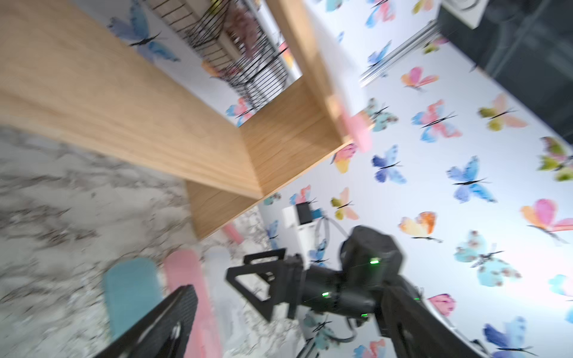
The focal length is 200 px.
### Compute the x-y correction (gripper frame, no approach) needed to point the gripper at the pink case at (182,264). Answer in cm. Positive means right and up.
[-23.4, -25.9]

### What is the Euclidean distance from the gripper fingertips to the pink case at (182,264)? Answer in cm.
43.2

